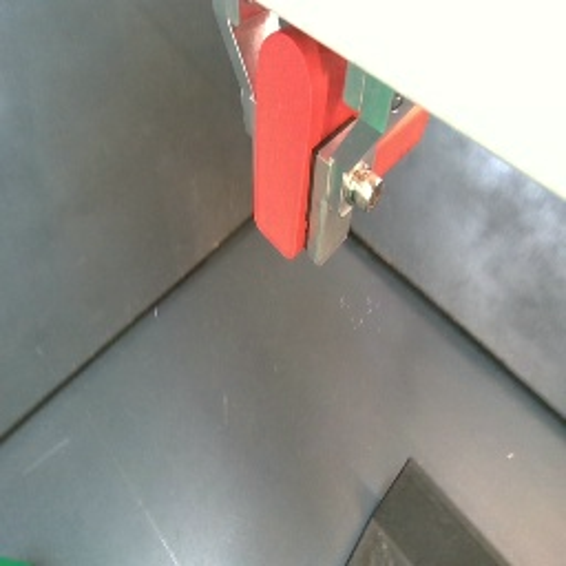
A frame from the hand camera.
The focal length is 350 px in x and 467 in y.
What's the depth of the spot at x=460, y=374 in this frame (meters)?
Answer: Somewhere near 0.287 meters.
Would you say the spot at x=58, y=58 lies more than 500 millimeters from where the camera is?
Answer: no
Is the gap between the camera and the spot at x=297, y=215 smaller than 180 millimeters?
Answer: yes
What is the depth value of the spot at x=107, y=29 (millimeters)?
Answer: 260 millimeters or so.
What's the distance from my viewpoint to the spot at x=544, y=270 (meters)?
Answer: Maybe 0.272 meters.
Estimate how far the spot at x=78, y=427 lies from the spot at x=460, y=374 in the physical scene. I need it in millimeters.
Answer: Around 301 millimeters.
